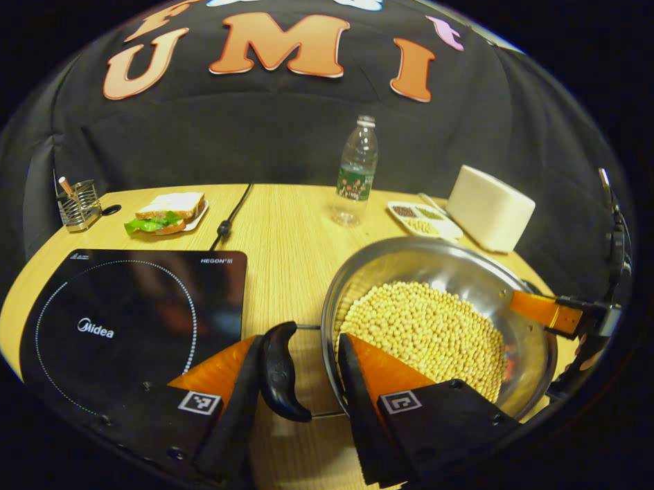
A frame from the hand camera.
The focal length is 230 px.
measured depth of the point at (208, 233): 33.1 centimetres
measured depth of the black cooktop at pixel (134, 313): 12.7 centimetres
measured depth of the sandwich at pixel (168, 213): 29.3 centimetres
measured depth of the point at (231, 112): 43.4 centimetres
